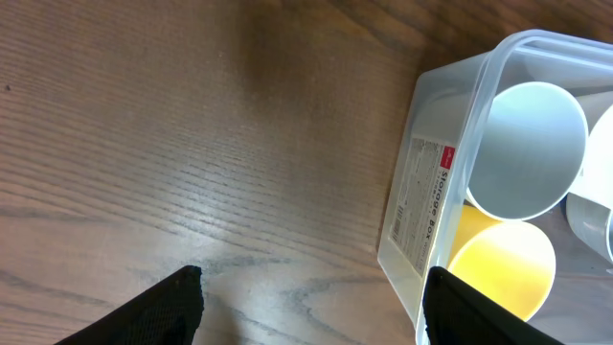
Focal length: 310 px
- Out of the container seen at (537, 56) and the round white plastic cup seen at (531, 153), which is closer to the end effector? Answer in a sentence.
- The container is nearer.
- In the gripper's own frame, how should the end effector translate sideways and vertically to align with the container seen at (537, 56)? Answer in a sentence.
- To line the gripper up with the container seen at (537, 56) in its own frame, it should move 114 mm right and 57 mm up.
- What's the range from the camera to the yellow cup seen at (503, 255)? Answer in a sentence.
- The yellow cup seen at (503, 255) sits about 196 mm away.
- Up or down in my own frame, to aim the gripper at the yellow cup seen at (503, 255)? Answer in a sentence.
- In the end effector's frame, the vertical direction toward the yellow cup seen at (503, 255) is down.
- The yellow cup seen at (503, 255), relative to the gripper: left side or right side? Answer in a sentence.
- It's right for the yellow cup seen at (503, 255).
